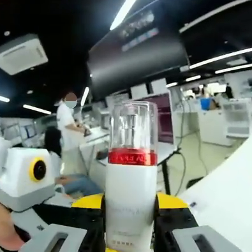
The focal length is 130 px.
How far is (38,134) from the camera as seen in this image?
3.921 meters

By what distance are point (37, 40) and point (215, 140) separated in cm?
366.8

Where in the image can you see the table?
[249,190]

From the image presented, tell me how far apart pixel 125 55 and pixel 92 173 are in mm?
1482

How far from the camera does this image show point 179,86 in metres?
4.594

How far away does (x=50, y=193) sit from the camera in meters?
0.129

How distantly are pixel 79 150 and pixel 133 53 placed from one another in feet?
4.421

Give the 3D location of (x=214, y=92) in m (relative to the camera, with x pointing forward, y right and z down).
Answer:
(3.942, 3.117, -1.223)

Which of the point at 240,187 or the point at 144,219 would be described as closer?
the point at 144,219

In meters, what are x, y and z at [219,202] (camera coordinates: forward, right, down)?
(0.311, 0.304, 0.245)

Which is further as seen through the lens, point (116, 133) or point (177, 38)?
point (177, 38)

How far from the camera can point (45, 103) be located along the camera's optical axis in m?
4.019

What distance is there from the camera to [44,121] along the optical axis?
4.050m

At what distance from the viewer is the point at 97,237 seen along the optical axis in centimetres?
5.4

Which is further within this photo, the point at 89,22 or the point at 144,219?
the point at 89,22

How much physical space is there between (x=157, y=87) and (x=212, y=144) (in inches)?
95.63

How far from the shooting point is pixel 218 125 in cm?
216.9

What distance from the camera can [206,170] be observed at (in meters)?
1.659
